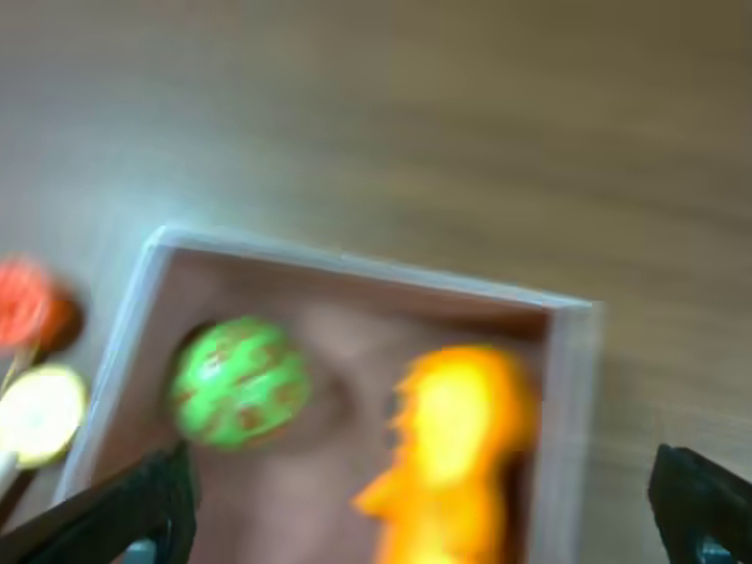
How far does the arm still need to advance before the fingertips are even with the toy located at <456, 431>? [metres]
0.108 metres ahead.

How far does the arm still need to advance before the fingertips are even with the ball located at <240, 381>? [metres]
0.126 metres ahead.

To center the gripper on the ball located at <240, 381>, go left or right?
Left, no doubt.

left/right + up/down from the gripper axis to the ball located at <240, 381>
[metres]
The gripper should go 0.094 metres left and 0.072 metres down.

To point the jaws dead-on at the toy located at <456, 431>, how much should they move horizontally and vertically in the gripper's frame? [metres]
The sideways and vertical offset from the gripper's axis to the toy located at <456, 431> is 0.008 metres right and 0.086 metres down.

